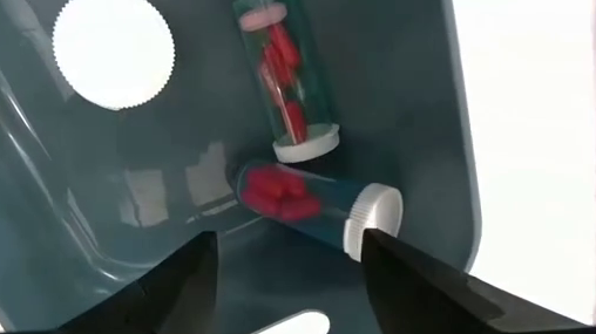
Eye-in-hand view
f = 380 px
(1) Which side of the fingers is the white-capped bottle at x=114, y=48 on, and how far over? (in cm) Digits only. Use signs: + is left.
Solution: 4.4
